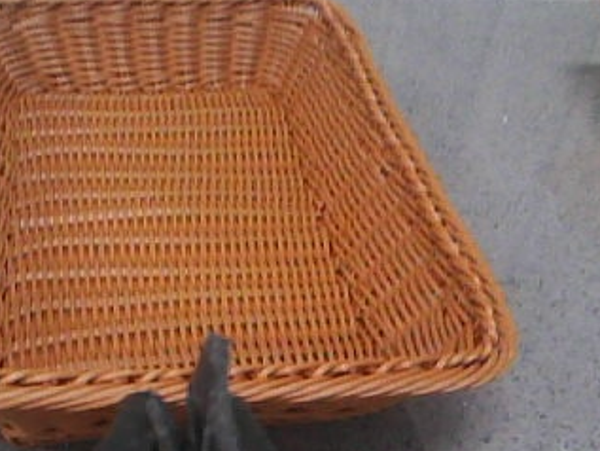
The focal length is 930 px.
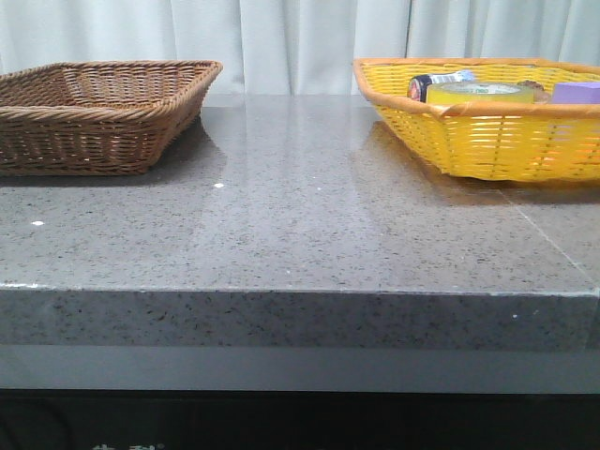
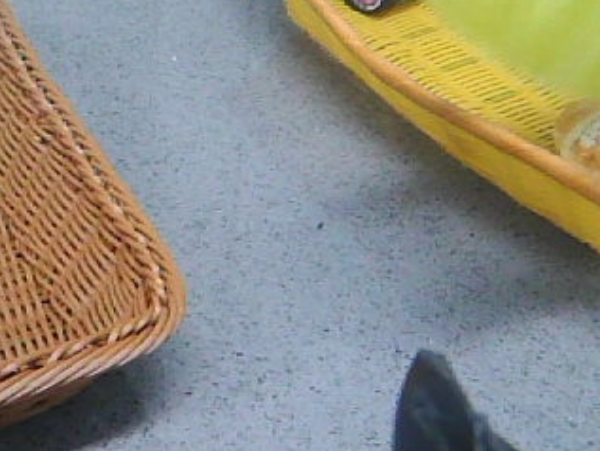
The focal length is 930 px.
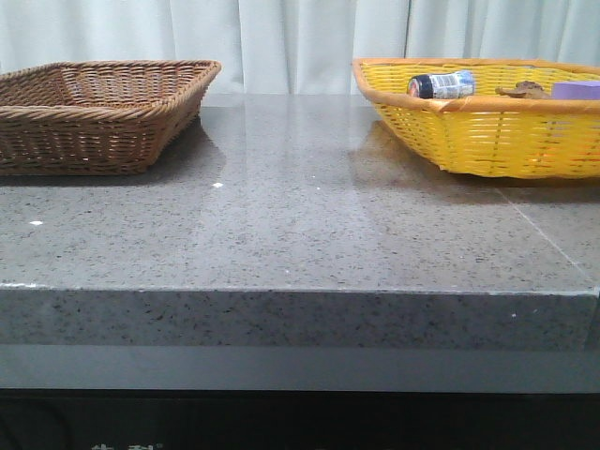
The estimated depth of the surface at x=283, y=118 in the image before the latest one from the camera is 576mm.
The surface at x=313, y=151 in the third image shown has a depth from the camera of 552mm.
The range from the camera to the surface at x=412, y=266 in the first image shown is 442mm.
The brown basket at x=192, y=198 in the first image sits 514mm from the camera.
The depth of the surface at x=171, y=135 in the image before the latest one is 548mm.
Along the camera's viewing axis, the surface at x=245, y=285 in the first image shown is 461mm out.
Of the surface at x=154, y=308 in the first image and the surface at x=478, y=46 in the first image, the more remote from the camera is the surface at x=478, y=46 in the first image.
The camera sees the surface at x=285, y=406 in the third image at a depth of 402mm.
